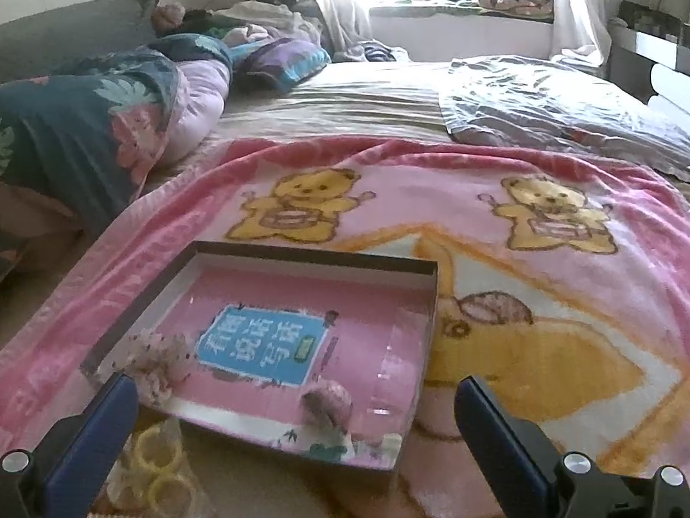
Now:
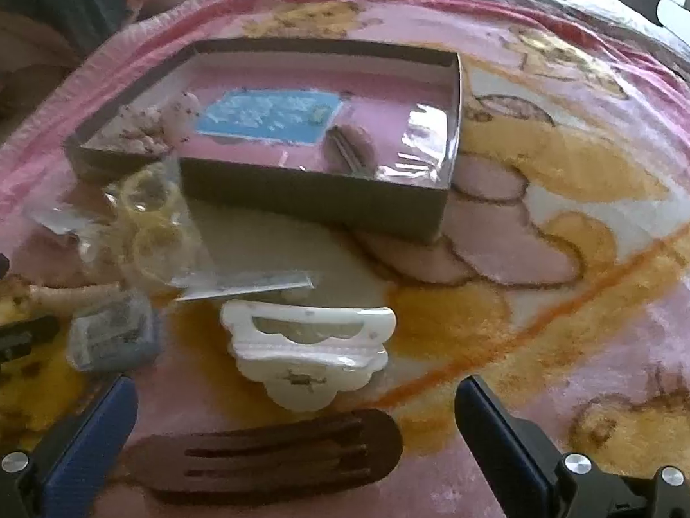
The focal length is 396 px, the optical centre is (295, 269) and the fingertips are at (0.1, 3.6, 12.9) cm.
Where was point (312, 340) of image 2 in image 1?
out of view
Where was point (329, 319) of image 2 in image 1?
out of view
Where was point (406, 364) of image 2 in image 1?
out of view
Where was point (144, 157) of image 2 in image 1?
[151, 409]
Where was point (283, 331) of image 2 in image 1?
out of view
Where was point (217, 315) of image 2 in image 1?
out of view
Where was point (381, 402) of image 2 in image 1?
out of view
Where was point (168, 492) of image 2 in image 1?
out of view
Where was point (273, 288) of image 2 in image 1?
out of view
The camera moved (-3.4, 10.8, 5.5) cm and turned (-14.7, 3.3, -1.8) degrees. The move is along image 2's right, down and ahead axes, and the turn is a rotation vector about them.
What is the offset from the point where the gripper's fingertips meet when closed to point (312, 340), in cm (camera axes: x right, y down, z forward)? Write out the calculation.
Same point in image 1: out of view, so can't triangulate
Depth by eye ~ 16.3 cm
Right of the camera = (x - centre x) * depth / focal length = (312 - 295) * 16.3 / 396 = 0.7 cm
Down from the camera = (y - centre y) * depth / focal length = (340 - 269) * 16.3 / 396 = 2.9 cm
Offset = (right, down, depth) - fingertips = (0.7, 2.9, 16.3) - (0.1, 3.6, 12.9) = (0.6, -0.7, 3.4) cm
Would the fingertips close on that exact spot? no
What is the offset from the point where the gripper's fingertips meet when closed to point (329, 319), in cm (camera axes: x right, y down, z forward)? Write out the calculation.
Same point in image 1: out of view, so can't triangulate
Depth by eye ~ 16.7 cm
Right of the camera = (x - centre x) * depth / focal length = (329 - 295) * 16.7 / 396 = 1.4 cm
Down from the camera = (y - centre y) * depth / focal length = (319 - 269) * 16.7 / 396 = 2.1 cm
Offset = (right, down, depth) - fingertips = (1.4, 2.1, 16.7) - (0.1, 3.6, 12.9) = (1.3, -1.5, 3.8) cm
Would the fingertips close on that exact spot? no
